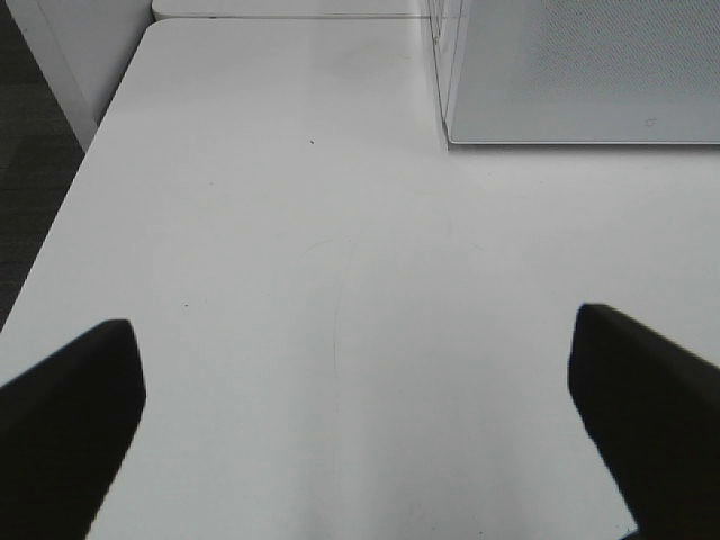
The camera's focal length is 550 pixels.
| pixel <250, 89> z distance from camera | 59.3 centimeters. |
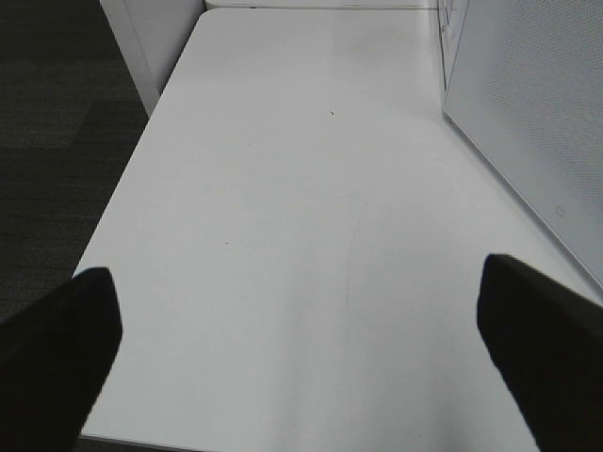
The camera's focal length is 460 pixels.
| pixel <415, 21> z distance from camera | 64.3 centimeters. |
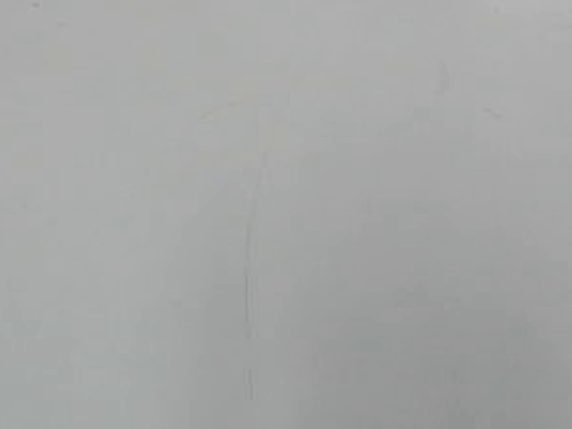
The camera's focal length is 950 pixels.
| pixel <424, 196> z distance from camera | 43.1 centimeters. |
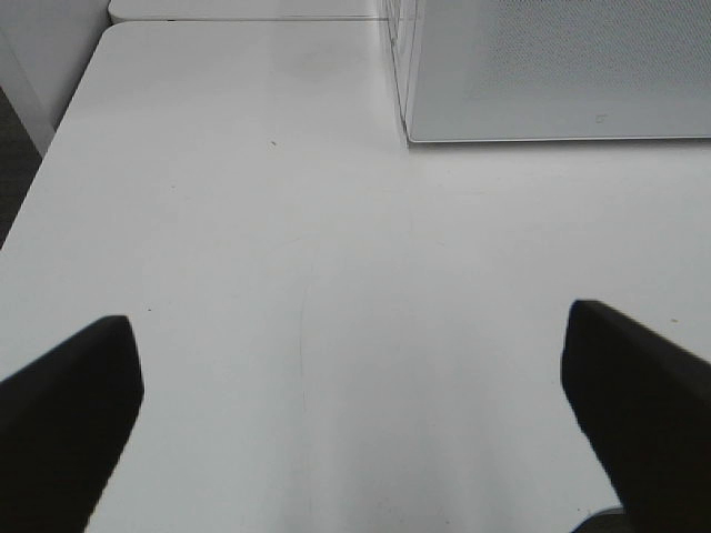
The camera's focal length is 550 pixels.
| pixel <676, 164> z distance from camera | 52.7 centimeters. |
